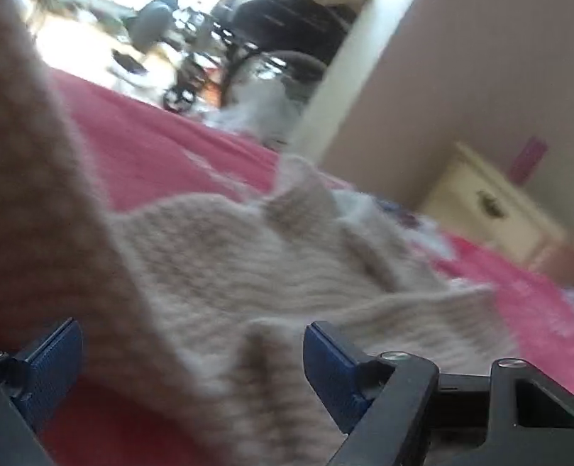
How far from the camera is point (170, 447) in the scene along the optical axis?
0.243 m

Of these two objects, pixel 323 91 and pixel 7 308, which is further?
pixel 323 91

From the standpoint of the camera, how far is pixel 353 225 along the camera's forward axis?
539mm

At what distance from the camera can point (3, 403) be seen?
77mm

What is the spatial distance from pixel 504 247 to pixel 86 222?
4.793ft

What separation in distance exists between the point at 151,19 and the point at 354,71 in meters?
0.923

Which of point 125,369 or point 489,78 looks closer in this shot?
point 125,369

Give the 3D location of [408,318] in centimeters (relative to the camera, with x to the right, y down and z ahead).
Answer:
(11.1, 7.6, 46.6)

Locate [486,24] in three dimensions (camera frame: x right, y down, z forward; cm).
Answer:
(71.5, -69.6, 164.3)

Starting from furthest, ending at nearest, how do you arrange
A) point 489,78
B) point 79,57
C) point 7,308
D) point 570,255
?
point 79,57 > point 489,78 > point 570,255 > point 7,308

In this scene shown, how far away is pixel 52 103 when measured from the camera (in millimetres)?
169

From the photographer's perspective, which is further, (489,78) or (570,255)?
(489,78)

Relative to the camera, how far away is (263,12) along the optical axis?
1923 millimetres

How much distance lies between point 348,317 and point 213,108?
1.738 meters

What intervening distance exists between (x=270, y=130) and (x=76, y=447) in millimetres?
1780

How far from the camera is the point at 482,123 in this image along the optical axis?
1824 mm

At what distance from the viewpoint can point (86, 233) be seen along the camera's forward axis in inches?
7.42

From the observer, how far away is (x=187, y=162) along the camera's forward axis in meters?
0.518

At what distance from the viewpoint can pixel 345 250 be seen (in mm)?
516

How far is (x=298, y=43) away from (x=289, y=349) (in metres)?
1.857

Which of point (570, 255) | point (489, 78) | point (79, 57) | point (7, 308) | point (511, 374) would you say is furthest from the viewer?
point (79, 57)

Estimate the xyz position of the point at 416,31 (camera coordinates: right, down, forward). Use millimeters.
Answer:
(444, -644, 1614)

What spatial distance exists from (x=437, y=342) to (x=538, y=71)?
5.574 ft
